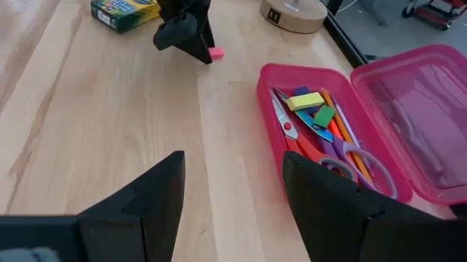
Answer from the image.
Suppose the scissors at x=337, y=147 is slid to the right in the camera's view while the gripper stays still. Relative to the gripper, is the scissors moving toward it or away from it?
away from it
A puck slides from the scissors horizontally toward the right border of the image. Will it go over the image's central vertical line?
no
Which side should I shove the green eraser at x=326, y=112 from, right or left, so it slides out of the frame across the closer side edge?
left
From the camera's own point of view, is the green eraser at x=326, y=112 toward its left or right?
right
